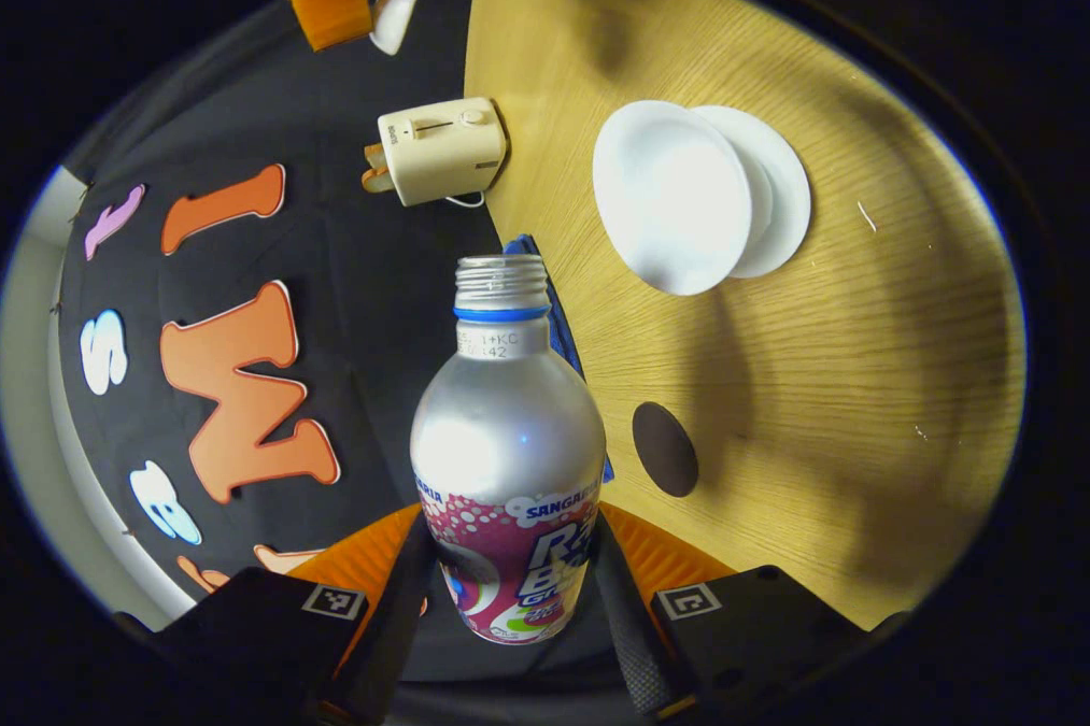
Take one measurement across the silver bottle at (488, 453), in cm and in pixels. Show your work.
Real span: about 5.7 cm
Edge pixels: (414, 471), (603, 426)
Apparent span = sqrt((603 - 414)^2 + (471 - 426)^2) = 194 px
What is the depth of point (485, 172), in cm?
43.9
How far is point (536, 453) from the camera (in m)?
0.08
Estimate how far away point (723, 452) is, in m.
0.20
